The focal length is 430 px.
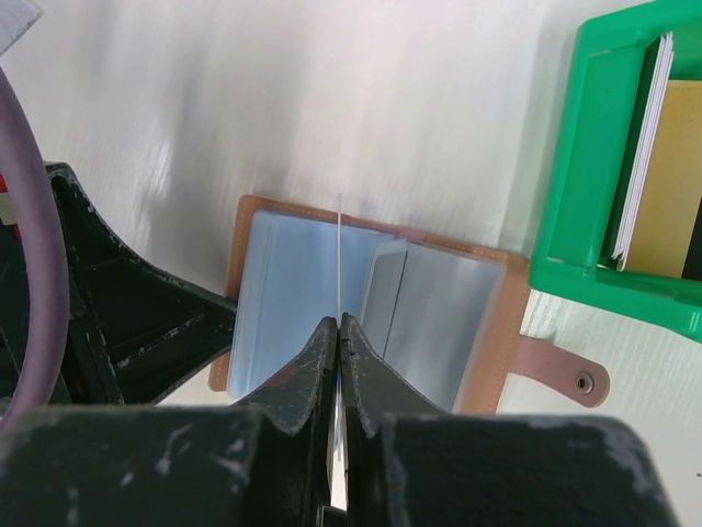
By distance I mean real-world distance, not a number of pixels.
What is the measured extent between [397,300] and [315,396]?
0.148 m

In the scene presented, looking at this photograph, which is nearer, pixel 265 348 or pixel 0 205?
pixel 0 205

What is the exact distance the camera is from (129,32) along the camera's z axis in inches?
9.07

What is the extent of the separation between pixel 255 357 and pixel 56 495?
196 millimetres

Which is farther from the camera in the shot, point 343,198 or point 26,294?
point 343,198

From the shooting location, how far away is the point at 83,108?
0.779 ft

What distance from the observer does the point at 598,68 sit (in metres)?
0.182

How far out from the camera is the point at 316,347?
11.1cm

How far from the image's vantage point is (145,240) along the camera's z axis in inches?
9.61

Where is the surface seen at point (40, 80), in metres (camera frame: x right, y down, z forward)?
(-0.174, -0.104, 0.238)

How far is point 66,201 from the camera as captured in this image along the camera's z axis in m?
0.143

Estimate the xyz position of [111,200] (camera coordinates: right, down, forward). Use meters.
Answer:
(-0.136, -0.038, 0.243)

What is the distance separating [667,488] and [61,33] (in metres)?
0.418

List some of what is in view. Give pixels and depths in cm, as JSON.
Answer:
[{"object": "snap", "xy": [585, 382], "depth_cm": 20.2}, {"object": "green plastic tray", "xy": [565, 165], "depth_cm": 19.2}, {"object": "tan card holder", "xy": [439, 318], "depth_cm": 22.7}]

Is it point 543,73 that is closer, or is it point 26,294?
point 26,294

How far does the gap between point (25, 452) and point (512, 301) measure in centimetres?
22.5

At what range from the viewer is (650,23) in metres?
0.165

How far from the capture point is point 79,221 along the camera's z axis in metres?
0.148
